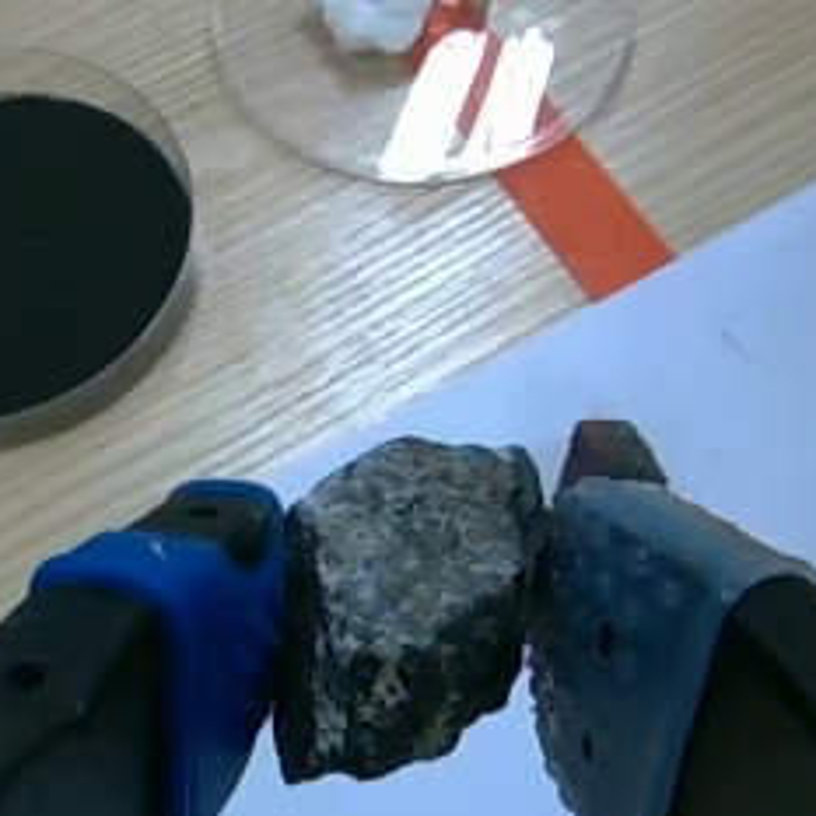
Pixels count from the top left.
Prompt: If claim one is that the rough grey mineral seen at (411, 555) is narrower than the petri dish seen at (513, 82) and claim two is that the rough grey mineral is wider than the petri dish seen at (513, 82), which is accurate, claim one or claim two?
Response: Claim one

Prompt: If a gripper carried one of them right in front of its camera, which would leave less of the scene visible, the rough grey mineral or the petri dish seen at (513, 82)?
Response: The petri dish

